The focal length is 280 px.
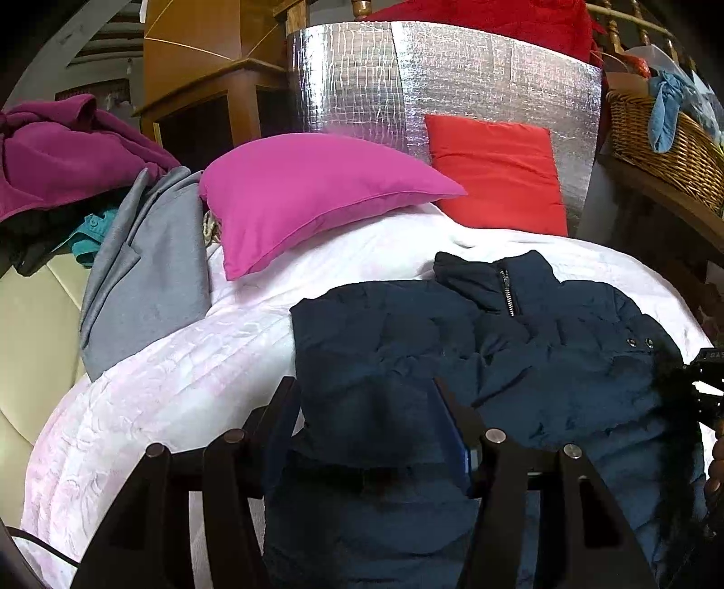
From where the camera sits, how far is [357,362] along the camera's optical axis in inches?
8.21

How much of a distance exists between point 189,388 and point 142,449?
9.3 cm

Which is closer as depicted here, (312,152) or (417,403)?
(417,403)

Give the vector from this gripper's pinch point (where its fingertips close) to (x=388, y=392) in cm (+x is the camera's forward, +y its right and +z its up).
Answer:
(5.4, 1.9, -2.1)

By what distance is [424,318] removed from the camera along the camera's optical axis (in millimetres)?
293

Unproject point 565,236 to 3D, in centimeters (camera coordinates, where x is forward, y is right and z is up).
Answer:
(59.3, 56.3, 20.6)

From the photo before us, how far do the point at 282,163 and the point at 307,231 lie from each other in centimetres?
11.5

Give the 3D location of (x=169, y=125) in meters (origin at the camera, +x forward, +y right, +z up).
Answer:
(0.525, -0.560, 0.540)

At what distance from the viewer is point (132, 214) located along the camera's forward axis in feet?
1.15

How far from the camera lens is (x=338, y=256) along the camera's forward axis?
0.41 m

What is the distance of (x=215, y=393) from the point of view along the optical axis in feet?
0.83

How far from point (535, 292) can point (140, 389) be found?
51.8cm

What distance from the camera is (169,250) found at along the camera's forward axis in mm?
372

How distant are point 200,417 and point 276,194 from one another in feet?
0.89

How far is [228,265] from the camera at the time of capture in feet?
0.99

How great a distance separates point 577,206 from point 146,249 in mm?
1217

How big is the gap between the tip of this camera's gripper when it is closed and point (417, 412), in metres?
0.06

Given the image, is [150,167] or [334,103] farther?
[334,103]

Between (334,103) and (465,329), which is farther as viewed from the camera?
(334,103)

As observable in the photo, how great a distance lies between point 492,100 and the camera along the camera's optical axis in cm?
58.5

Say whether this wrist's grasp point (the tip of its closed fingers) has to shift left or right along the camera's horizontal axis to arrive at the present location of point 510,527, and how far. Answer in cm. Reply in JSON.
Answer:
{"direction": "right", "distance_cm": 3.3}

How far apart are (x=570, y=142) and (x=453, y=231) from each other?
651 mm

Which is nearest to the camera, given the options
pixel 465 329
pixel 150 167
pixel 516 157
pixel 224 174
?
pixel 465 329

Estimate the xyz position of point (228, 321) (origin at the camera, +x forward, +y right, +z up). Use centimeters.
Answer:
(36.0, -18.8, -1.5)

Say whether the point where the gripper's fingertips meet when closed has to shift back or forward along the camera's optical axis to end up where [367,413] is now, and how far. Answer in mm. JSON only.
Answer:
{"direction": "forward", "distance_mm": 42}

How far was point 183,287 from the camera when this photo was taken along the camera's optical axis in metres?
0.37

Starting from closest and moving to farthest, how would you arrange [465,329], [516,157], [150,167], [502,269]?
1. [465,329]
2. [502,269]
3. [150,167]
4. [516,157]
